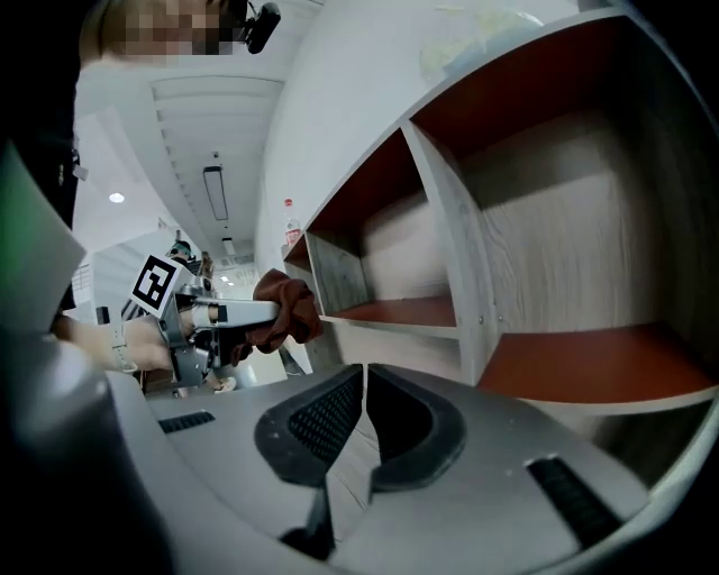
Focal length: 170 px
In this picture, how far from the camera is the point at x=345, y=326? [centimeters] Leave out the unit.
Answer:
60.0
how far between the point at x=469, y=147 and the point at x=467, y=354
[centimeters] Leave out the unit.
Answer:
25.4
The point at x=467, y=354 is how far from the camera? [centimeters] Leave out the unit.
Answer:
13.3
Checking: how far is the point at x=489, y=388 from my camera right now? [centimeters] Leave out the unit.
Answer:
12.1
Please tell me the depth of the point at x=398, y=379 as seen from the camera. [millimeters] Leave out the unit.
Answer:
83
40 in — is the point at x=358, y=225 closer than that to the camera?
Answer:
yes
